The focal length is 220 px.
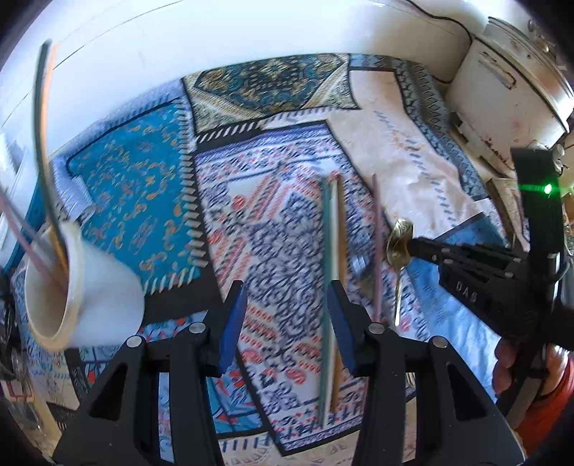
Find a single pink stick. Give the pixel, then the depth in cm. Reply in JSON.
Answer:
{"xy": [377, 247], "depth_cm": 19.4}

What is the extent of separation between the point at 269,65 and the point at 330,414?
1.270 ft

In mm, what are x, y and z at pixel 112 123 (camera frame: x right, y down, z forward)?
(-237, -146, 201)

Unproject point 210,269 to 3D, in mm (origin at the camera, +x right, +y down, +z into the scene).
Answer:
(-66, 33, 180)

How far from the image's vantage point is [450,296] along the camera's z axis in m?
0.18

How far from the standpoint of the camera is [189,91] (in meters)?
0.22

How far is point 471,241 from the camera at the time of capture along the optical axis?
207mm

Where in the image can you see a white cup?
(90, 287)

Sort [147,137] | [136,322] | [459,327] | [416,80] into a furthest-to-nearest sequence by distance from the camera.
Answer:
[416,80] → [147,137] → [459,327] → [136,322]

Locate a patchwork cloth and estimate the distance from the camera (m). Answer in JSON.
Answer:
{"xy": [151, 186], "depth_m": 0.210}

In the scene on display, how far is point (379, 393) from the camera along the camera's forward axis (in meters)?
0.05

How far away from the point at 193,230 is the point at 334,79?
291 millimetres

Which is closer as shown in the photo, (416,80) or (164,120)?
(164,120)

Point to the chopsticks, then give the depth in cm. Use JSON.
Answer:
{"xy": [332, 272], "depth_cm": 18.0}

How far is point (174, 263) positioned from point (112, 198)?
0.13m

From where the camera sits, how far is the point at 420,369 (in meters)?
0.06

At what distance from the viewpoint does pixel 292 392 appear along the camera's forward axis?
14.3 cm

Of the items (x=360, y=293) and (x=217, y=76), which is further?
(x=217, y=76)

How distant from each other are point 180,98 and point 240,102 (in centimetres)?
8.5

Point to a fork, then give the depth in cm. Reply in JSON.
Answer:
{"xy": [361, 267], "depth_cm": 18.7}

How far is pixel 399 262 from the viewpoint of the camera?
187mm

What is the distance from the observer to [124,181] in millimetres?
211
